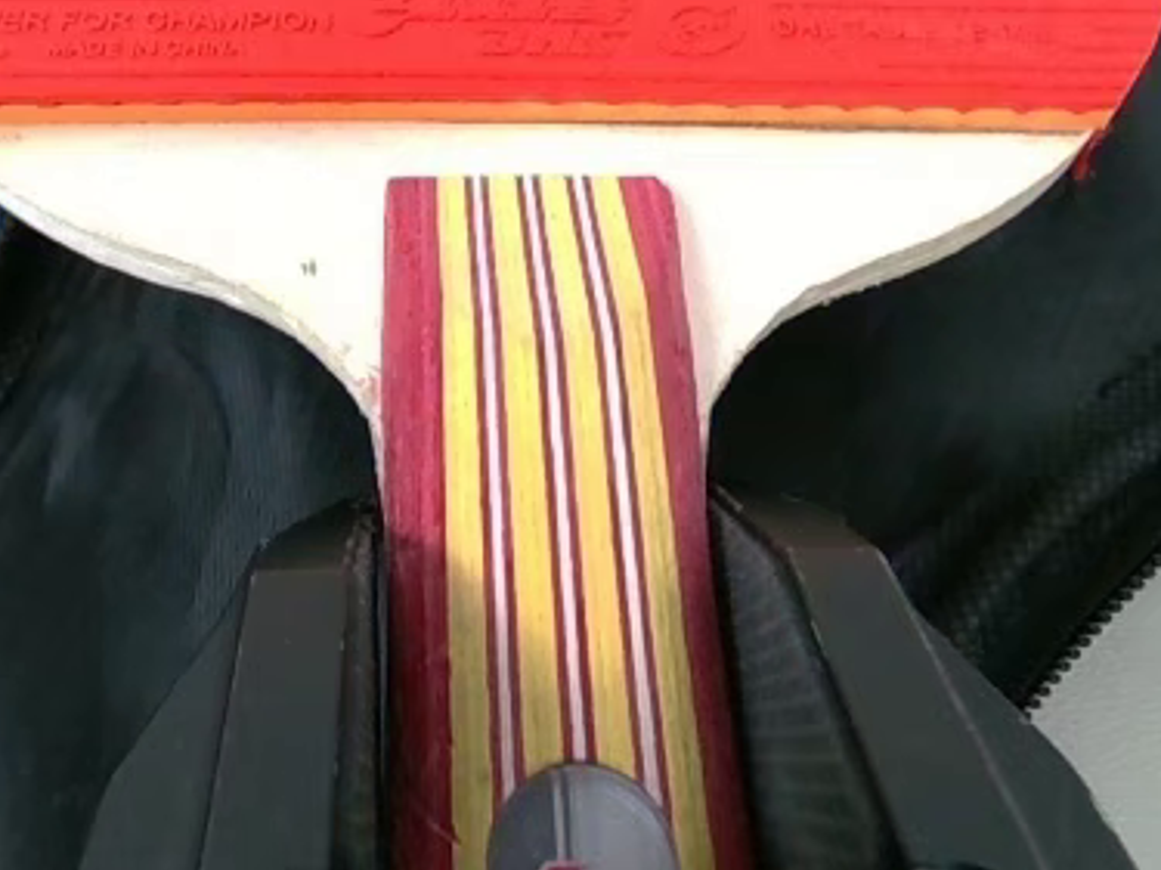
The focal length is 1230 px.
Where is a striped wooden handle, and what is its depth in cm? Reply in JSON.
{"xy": [546, 614], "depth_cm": 8.1}
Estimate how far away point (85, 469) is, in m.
0.144
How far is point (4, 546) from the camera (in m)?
0.141
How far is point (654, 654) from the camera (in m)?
0.080
